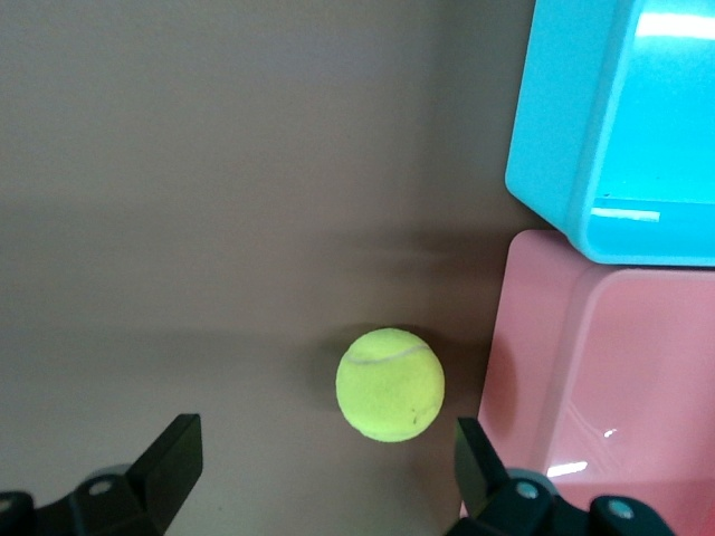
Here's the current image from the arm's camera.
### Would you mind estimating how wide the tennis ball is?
Roughly 6.1 cm.

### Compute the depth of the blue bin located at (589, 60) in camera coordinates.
Roughly 16.6 cm.

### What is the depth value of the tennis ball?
Roughly 23.5 cm.

